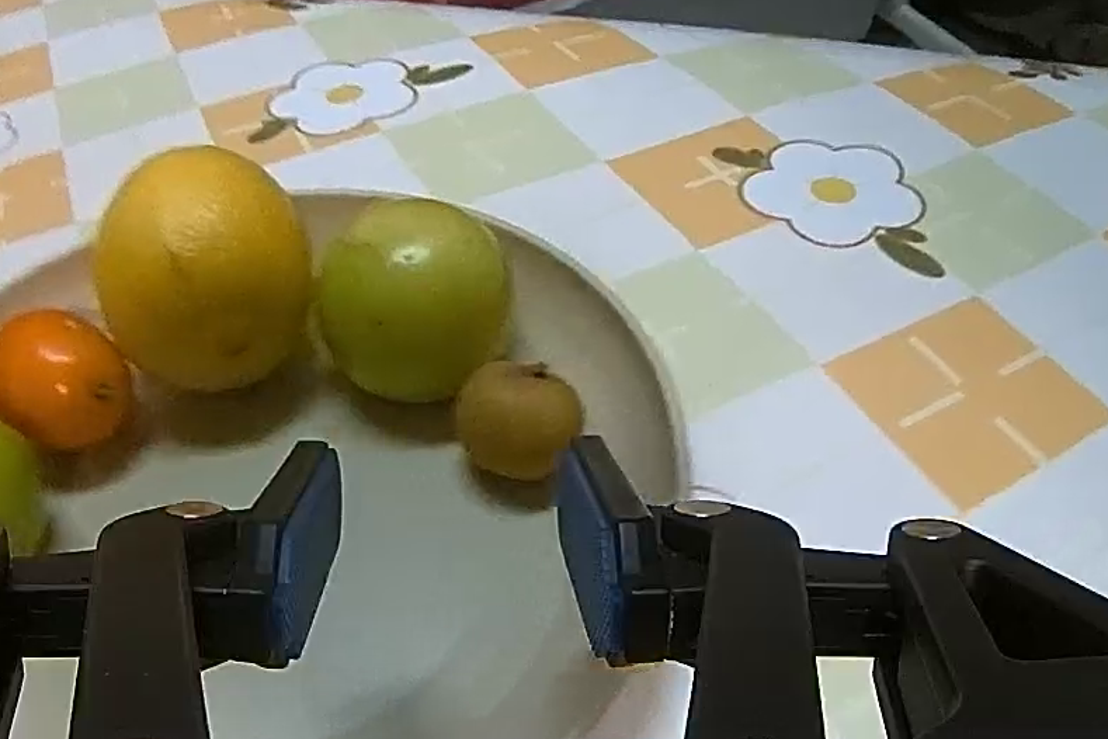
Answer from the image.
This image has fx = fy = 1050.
> How far is the yellow fruit at x=197, y=252 from the small brown fruit at x=516, y=410? Give it in centimetres.
8.0 centimetres
> Would you mind estimating how wide the yellow fruit at x=197, y=252 is? Give it in centimetres.
5.2 centimetres
> What's the depth to the small brown fruit at x=516, y=410? Give it in centimetres.
21.7 centimetres
> Hey, how wide's the green apple at x=414, y=290? Give it in centimetres.
4.5 centimetres
> Depth to the yellow fruit at x=197, y=252, please. Give it in centimetres.
23.4 centimetres
